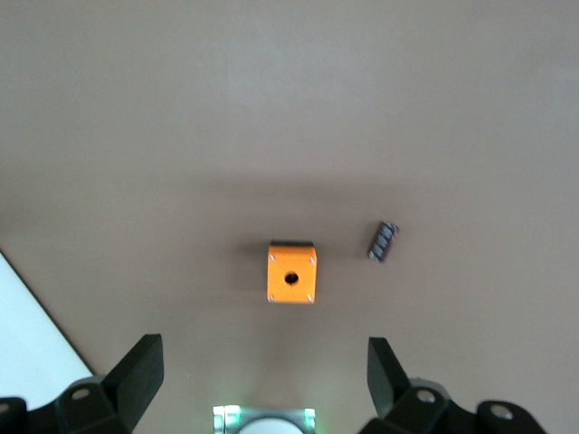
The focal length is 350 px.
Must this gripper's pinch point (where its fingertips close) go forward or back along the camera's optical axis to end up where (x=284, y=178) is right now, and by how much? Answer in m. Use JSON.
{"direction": "forward", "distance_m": 0.383}

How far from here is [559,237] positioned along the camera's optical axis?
58.1cm

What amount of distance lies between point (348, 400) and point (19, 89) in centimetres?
75.8

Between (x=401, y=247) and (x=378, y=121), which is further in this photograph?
(x=401, y=247)

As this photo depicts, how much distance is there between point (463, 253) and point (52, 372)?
71.3 centimetres

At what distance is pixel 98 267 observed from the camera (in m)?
0.585

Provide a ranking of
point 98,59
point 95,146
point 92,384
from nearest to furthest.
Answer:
1. point 92,384
2. point 98,59
3. point 95,146

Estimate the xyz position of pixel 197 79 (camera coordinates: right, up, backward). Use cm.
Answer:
(-13.6, 20.2, -50.4)

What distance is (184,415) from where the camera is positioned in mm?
677

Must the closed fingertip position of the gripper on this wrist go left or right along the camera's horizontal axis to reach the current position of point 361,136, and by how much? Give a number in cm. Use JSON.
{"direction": "right", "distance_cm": 11.6}

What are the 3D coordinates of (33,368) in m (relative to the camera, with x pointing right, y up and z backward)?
(-0.408, -0.237, -0.546)

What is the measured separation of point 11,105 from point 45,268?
0.263 meters

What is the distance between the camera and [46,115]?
0.515m

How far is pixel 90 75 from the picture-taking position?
1.642 ft

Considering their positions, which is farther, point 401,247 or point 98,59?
point 401,247

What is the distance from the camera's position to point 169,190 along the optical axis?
1.805ft

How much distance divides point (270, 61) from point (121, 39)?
0.210 metres

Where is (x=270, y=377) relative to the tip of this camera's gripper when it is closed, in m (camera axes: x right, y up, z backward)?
(-0.028, -0.239, -0.490)

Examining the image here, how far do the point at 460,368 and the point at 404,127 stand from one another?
46.2 cm

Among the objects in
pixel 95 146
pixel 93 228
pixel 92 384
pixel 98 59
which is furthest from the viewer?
pixel 93 228

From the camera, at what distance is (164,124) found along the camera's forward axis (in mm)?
522

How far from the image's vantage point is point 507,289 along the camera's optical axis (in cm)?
60.8

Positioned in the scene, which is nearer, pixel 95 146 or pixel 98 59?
pixel 98 59

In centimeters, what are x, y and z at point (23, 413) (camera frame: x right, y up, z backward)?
(-8.0, -5.8, -10.4)

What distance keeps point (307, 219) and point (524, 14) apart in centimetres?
42.3

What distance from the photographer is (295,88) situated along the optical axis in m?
0.509

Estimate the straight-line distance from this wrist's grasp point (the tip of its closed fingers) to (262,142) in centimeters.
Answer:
40.8
